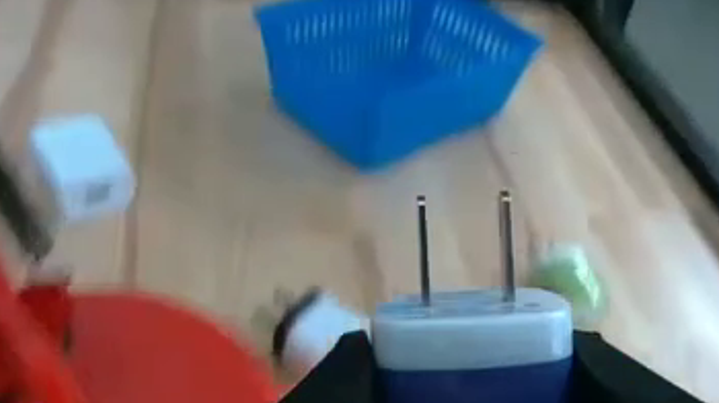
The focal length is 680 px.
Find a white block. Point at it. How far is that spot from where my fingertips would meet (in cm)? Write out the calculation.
Where the fingertips would meet: pixel (488, 375), depth ~ 10.9 cm
White block: pixel (85, 169), depth ~ 32.5 cm
Forward = object depth - fingertip depth = 32.5 - 10.9 = 21.6 cm
Right of the fingertips ~ -17.3 cm
Down from the fingertips ~ -6.2 cm
Total distance = sqrt(forward**2 + right**2 + down**2) = sqrt(21.6**2 + (-17.3)**2 + (-6.2)**2) = 28.4 cm
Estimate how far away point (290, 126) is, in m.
0.418
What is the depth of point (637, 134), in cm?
49.2
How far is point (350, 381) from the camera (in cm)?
8.7
